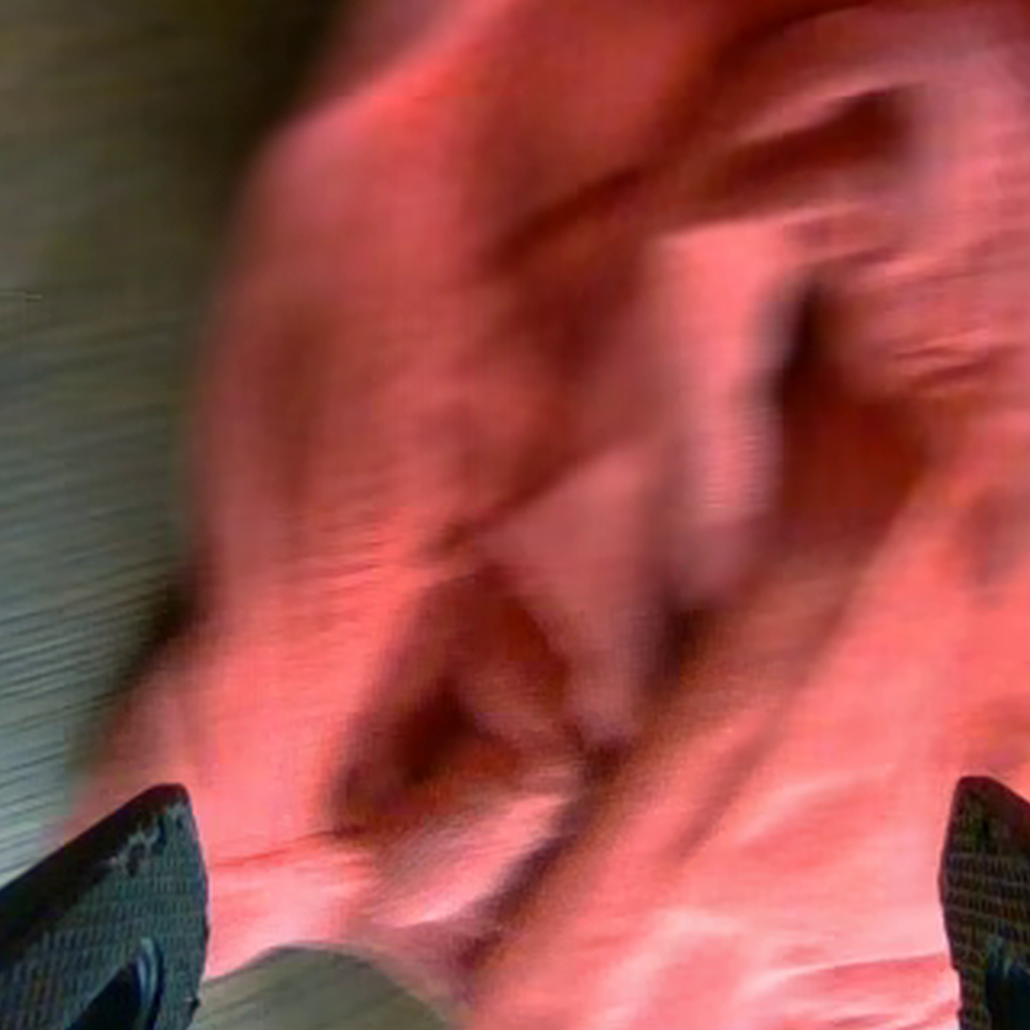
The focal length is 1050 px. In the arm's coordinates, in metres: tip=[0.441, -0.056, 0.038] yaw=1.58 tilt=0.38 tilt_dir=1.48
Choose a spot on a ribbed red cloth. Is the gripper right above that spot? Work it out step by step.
Ribbed red cloth: at (652, 601)
Where the gripper would land: (439, 574)
Gap right in the picture: about 0.028 m
Gap up in the picture: about -0.007 m
Picture right, in the arm's axes = (cos(yaw), sin(yaw)) = (cos(1.58), sin(1.58)) = (-0.009, 1.000)
Picture up, in the arm's axes = (-sin(yaw), cos(yaw)) = (-1.000, -0.009)
Move = gap right * picture right + gap up * picture up = 0.028 * (-0.009, 1.000) + (-0.007) * (-1.000, -0.009) = (0.007, 0.028) m
Goal = tip + move = (0.441, -0.056) + (0.007, 0.028) = (0.448, -0.028) m
Length of the move = sqrt(0.007^2 + 0.028^2) = 0.029 m
Lined up (within 0.02 m)? 0.029 >= 0.02, so no
